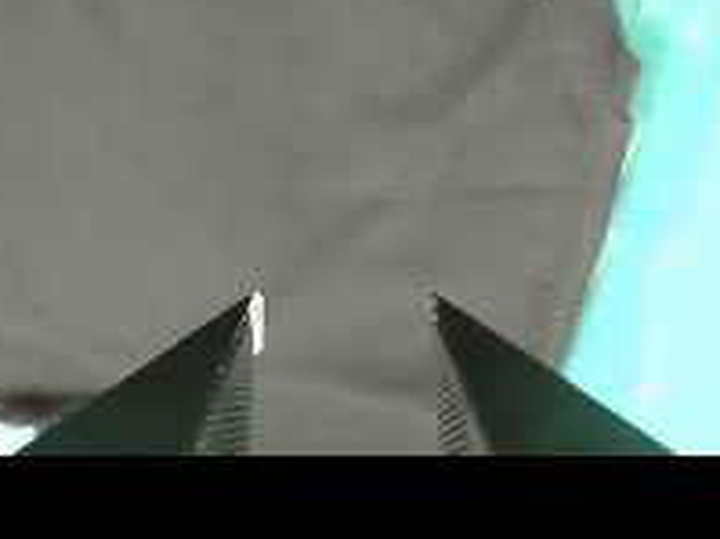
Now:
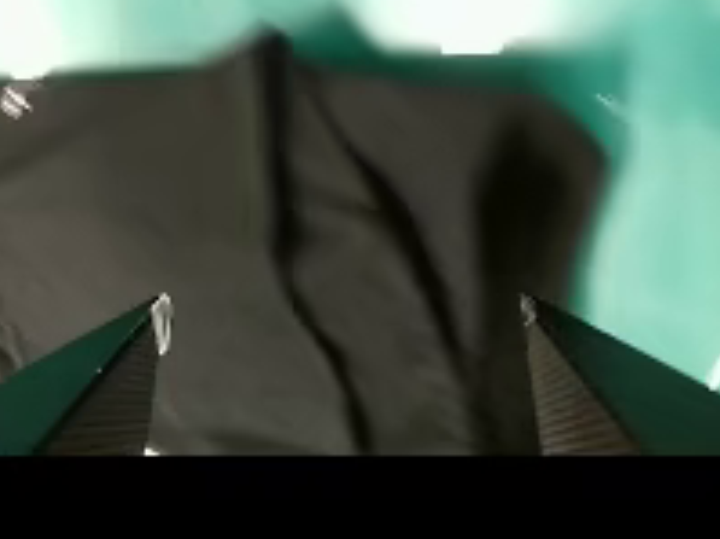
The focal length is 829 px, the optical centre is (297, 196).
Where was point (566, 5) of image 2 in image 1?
out of view
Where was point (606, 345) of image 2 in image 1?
on the gripper
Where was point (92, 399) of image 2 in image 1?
on the gripper
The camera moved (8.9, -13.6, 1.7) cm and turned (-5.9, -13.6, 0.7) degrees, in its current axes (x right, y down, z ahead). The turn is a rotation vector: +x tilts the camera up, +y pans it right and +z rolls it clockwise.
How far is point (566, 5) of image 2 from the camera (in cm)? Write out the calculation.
Same point in image 1: out of view, so can't triangulate
Estimated depth ≈ 21.3 cm
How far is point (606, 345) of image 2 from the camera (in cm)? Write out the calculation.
Same point in image 1: it moves with the camera, so can't triangulate
Estimated depth ≈ 13.9 cm
